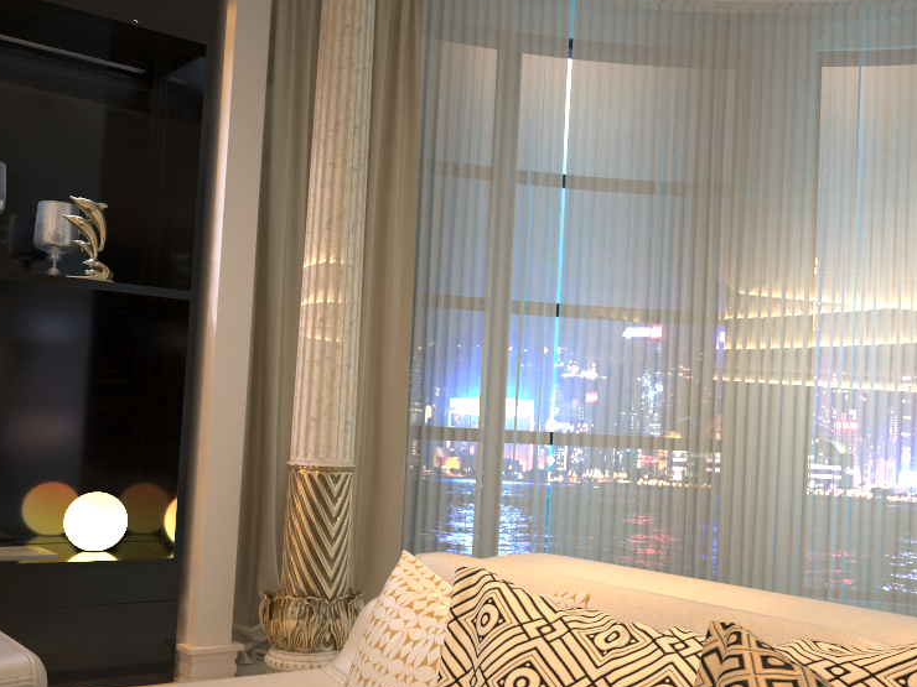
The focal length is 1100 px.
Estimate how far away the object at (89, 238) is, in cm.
386.8
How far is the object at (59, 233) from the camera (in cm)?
402.8
